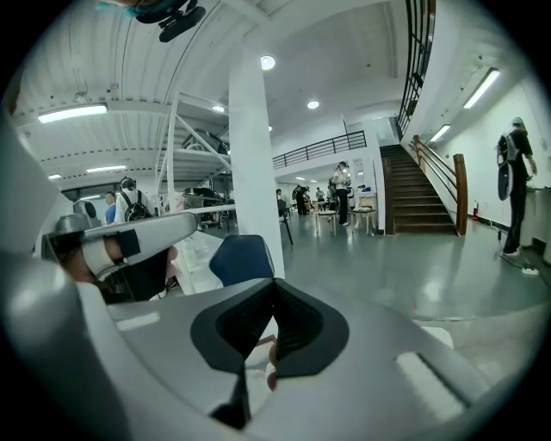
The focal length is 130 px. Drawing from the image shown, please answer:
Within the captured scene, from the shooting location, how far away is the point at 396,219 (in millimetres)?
1713

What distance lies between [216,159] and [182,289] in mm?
1664

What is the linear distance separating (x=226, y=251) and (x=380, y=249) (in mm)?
1747

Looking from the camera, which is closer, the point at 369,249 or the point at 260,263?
the point at 260,263

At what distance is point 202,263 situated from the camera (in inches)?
34.62

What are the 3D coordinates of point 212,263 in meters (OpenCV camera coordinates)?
(-0.430, 0.313, 0.791)

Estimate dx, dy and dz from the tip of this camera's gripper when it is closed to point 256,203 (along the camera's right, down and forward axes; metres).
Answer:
(-0.141, -0.144, 0.825)

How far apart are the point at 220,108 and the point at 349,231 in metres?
2.593

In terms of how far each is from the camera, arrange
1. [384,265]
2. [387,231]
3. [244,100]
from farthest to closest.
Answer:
[387,231] → [384,265] → [244,100]

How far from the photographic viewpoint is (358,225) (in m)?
2.292

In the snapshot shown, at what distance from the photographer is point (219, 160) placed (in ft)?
3.344

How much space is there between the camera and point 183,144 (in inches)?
36.30

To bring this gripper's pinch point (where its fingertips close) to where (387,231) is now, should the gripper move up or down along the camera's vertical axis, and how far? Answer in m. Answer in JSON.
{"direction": "down", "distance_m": 0.191}

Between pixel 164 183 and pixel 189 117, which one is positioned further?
pixel 164 183

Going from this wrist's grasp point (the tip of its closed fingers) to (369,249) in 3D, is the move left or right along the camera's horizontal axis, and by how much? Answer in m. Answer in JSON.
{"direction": "right", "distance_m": 1.203}

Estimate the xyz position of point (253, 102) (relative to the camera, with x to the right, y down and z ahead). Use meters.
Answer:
(-0.187, -0.919, 0.852)

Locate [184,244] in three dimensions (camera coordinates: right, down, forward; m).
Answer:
(-0.627, 0.191, 0.772)

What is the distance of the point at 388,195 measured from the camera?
1.721 meters

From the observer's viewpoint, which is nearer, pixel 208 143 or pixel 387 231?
pixel 208 143

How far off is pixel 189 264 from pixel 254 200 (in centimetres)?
65.1

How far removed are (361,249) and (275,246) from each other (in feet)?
4.024

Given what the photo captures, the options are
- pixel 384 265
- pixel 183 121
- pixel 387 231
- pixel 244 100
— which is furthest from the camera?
pixel 387 231

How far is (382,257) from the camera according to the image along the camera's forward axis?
120.2cm

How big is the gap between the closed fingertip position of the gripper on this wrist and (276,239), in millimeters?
929

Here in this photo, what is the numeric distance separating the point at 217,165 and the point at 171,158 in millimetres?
516

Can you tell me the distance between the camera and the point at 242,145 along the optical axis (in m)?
0.878

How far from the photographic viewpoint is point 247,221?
93.8cm
